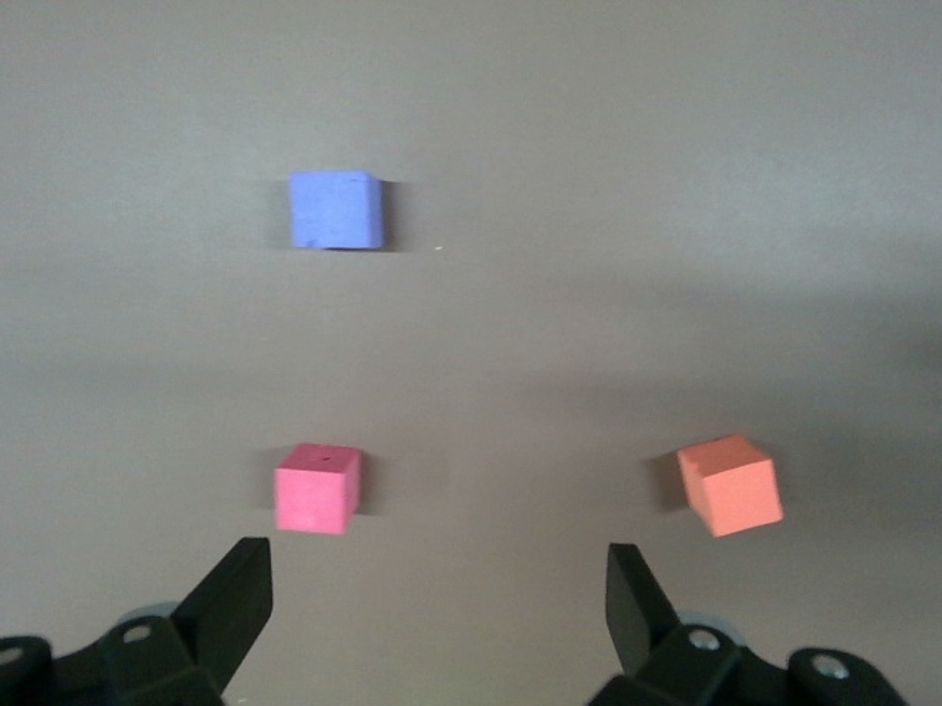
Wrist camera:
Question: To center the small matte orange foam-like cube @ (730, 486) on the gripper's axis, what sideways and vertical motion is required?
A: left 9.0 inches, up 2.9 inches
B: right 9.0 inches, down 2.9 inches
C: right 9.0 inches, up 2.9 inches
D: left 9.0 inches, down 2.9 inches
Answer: B

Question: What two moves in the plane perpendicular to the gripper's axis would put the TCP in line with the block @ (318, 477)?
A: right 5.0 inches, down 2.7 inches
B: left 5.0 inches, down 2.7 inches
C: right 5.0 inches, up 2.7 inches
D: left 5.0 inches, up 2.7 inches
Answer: B

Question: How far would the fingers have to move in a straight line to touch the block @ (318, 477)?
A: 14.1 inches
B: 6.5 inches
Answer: A

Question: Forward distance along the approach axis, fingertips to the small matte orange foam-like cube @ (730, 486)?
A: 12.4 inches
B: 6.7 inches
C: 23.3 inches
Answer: A

